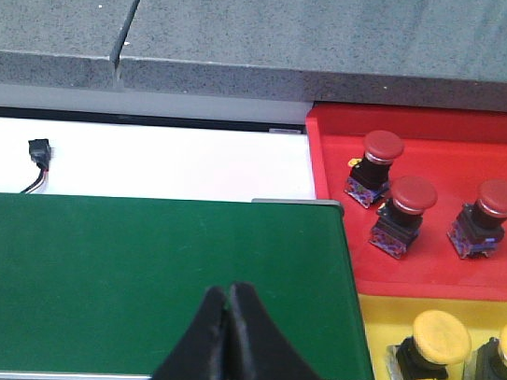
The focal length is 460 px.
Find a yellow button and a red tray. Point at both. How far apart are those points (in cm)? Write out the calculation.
Yellow button: pixel (443, 341), depth ≈ 30.4 cm
Red tray: pixel (457, 149), depth ≈ 54.4 cm
Difference across the image ≈ 19.7 cm
Depth difference = 54.4 − 30.4 = 24.0 cm
Distance = √(difference across the image² + depth difference²) = √(19.7² + 24.0²) = 31.0 cm
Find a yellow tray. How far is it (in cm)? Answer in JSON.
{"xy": [389, 316], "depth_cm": 38.9}
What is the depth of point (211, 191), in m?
0.49
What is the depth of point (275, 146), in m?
0.54
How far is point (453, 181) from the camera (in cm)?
50.9
